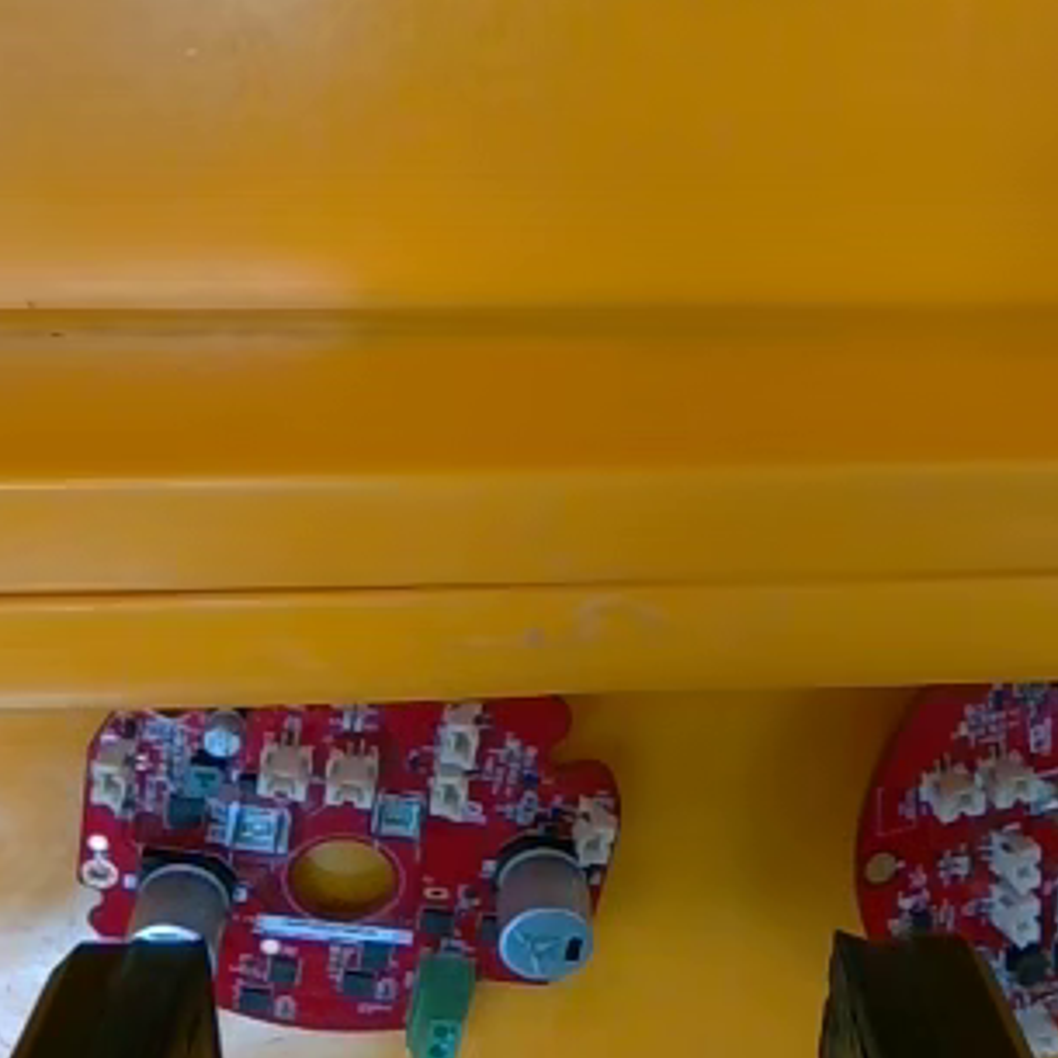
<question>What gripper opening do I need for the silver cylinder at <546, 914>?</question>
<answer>0.6 inches</answer>
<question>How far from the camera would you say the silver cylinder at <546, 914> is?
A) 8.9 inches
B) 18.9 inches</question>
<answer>A)</answer>
